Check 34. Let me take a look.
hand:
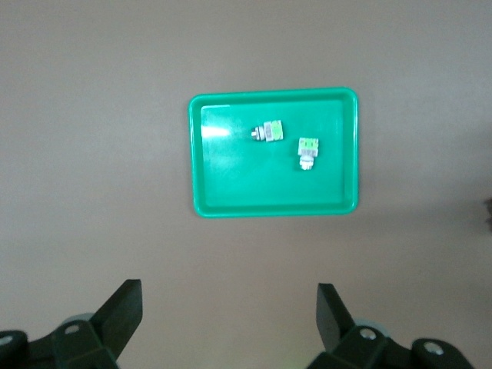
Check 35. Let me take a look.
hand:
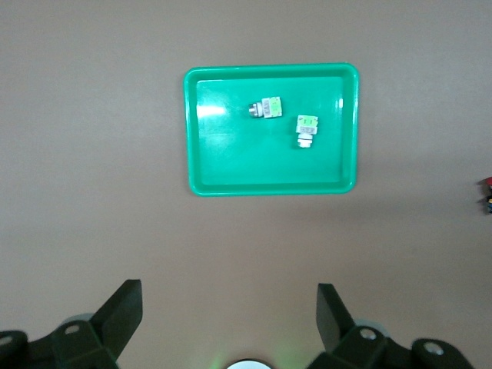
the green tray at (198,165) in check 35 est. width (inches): 13
